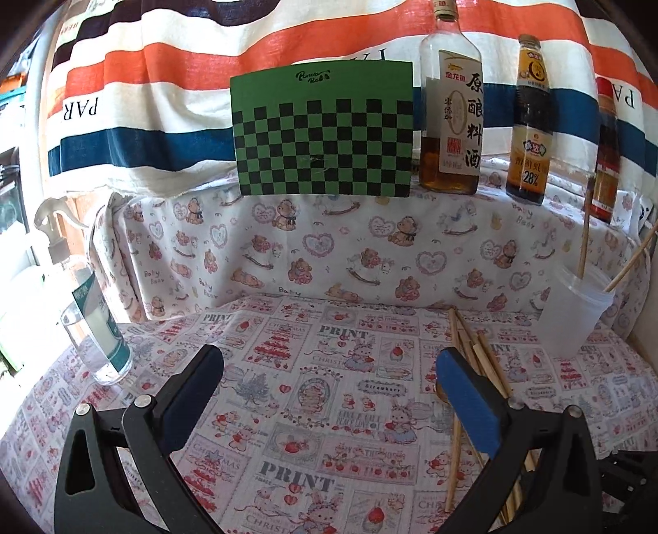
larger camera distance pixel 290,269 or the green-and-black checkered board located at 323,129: pixel 290,269
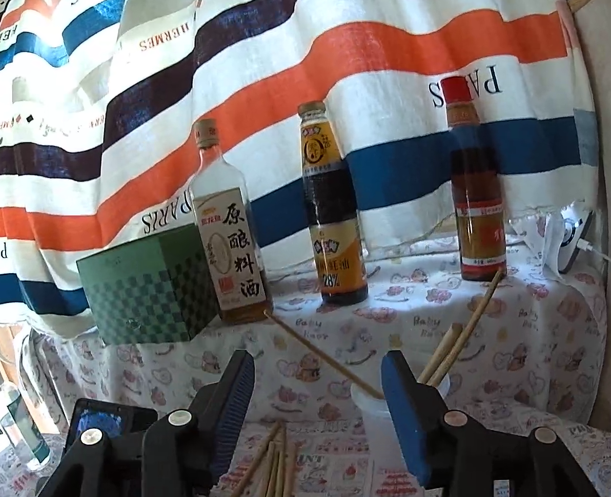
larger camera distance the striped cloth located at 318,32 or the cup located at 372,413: the striped cloth
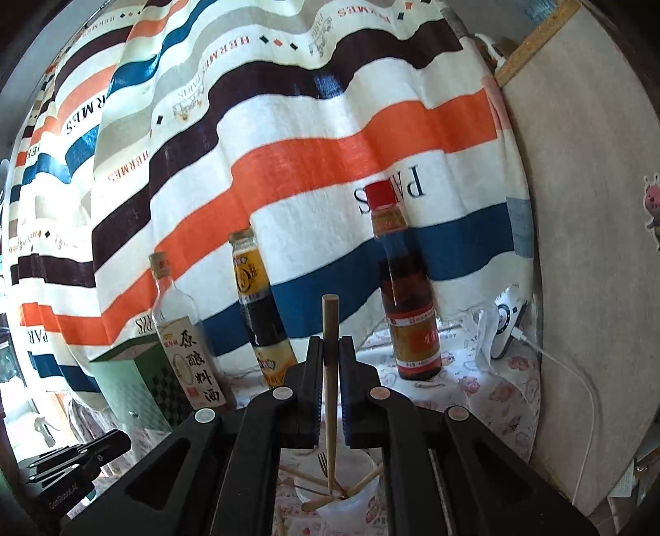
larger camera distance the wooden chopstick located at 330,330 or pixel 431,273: pixel 431,273
